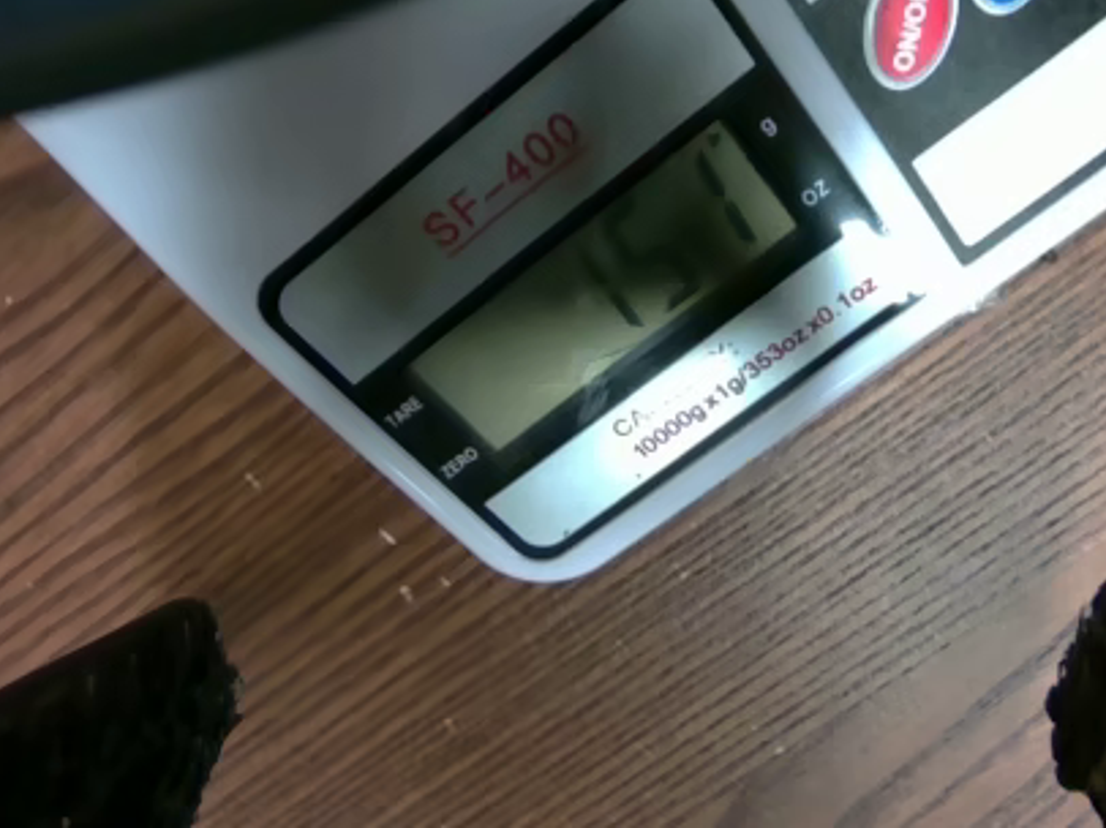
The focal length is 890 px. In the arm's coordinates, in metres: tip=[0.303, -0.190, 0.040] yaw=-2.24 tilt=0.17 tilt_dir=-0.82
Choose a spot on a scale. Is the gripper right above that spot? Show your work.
Scale: pixel (578, 211)
Spot straight below the gripper: (651, 507)
Error right in the image: about -0.010 m
Error up in the image: about 0.043 m
Image right, in the arm's axes = (cos(yaw), sin(yaw)) = (cos(-2.24), sin(-2.24)) = (-0.620, -0.784)
Image up, in the arm's axes = (-sin(yaw), cos(yaw)) = (0.784, -0.620)
Move = error right * image right + error up * image up = -0.010 * (-0.620, -0.784) + 0.043 * (0.784, -0.620) = (0.040, -0.019) m
New position = tip + move = (0.303, -0.190) + (0.040, -0.019) = (0.343, -0.209) m
Distance to move = sqrt(0.040^2 + (-0.019)^2) = 0.044 m
Lined up (within 0.02 m)? 0.044 >= 0.02, so no
